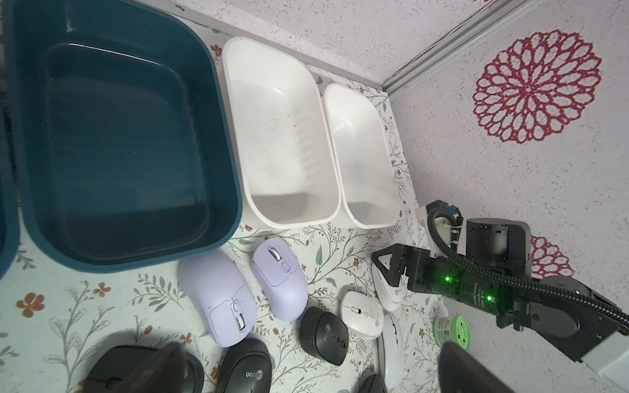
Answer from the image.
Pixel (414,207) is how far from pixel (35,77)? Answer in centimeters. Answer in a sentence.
Between pixel (35,77) and pixel (414,207), the distance is 68.2 centimetres.

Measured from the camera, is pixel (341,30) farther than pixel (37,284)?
Yes.

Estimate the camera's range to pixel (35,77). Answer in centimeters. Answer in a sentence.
The distance between the lens and pixel (35,77) is 24.5 centimetres.

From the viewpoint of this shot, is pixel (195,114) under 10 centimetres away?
No.

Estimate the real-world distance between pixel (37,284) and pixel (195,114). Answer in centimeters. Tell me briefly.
Straight-line distance, pixel (37,284) to pixel (195,114): 22.4 centimetres.

